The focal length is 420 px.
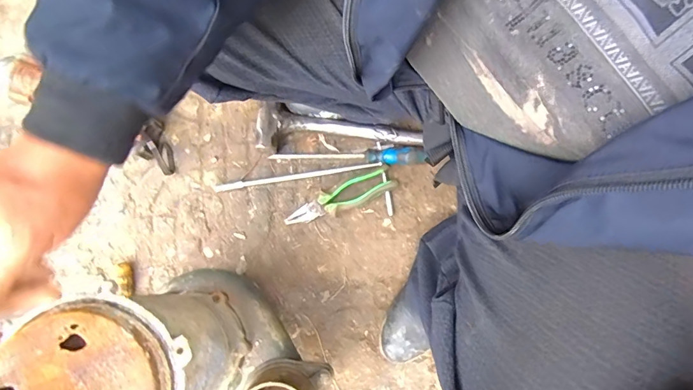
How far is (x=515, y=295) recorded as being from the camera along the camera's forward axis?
0.995ft

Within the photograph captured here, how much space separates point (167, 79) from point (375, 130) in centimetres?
47.8

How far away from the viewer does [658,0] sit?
7.67 inches

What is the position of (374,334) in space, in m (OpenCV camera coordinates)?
(0.046, 0.229, 0.699)

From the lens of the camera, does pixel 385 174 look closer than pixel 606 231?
No

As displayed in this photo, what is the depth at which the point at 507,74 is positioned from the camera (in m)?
0.261

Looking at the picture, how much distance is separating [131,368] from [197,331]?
0.104 meters

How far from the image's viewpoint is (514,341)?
0.279 metres

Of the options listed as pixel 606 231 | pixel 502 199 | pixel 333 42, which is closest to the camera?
pixel 606 231

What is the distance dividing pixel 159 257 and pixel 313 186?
0.288 m

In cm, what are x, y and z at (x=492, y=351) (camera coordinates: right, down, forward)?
(9.9, 10.6, 28.7)

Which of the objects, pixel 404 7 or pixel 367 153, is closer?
pixel 404 7

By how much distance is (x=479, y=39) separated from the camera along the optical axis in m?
0.265

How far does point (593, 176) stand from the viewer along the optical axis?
0.197 m

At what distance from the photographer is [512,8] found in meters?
0.243

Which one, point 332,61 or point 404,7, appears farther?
point 332,61

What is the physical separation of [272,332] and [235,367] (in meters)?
0.064

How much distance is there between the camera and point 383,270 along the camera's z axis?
723 millimetres

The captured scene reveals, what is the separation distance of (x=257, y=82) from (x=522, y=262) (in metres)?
0.311

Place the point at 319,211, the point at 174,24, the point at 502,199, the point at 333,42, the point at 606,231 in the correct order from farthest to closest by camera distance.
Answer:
the point at 319,211, the point at 333,42, the point at 502,199, the point at 174,24, the point at 606,231

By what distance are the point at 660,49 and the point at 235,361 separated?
1.805 ft

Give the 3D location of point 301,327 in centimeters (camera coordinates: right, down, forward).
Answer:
(-7.4, 21.9, 70.1)

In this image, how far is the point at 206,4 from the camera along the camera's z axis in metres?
0.278
